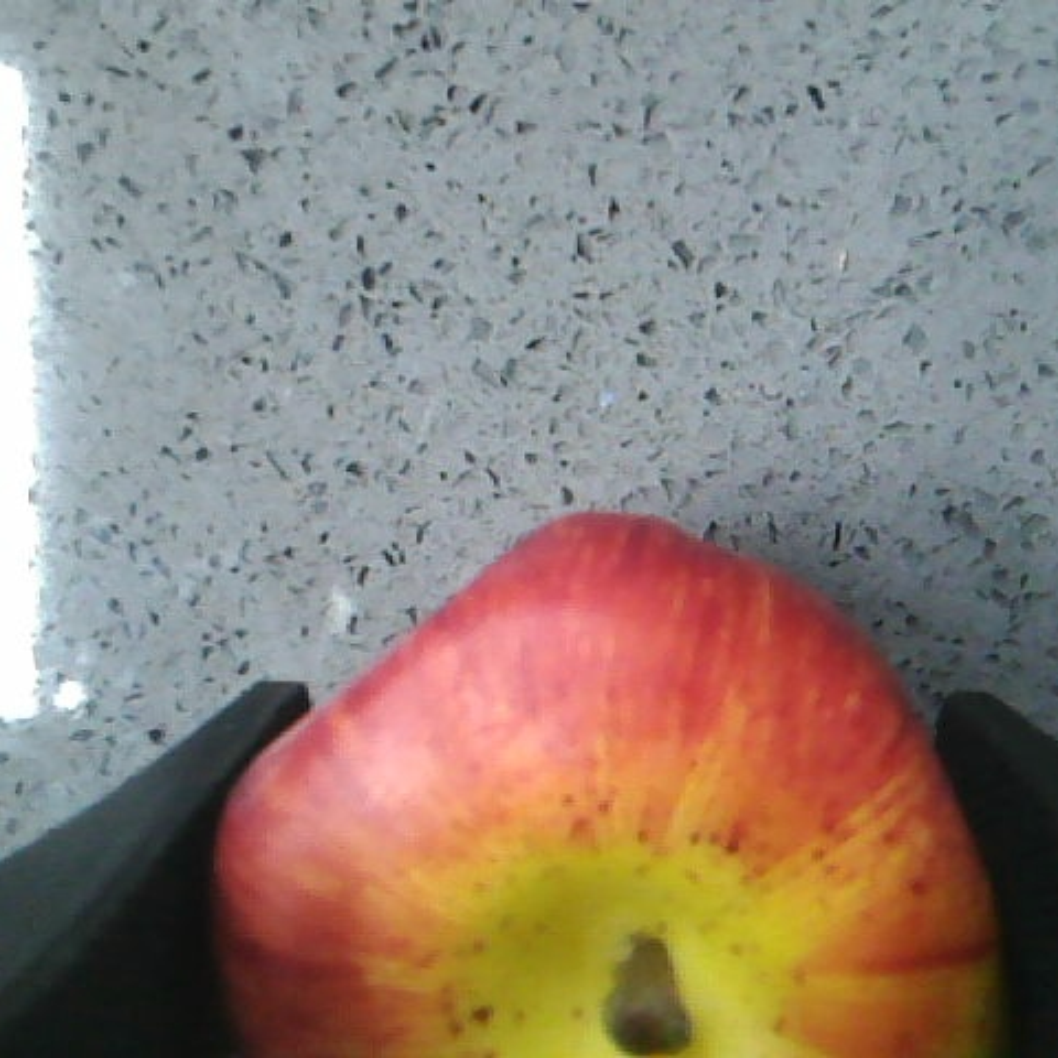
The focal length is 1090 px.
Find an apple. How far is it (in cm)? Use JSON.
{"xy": [635, 810], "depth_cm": 8.5}
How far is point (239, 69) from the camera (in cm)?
14.5
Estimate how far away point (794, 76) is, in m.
0.148
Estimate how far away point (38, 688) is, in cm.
14.7
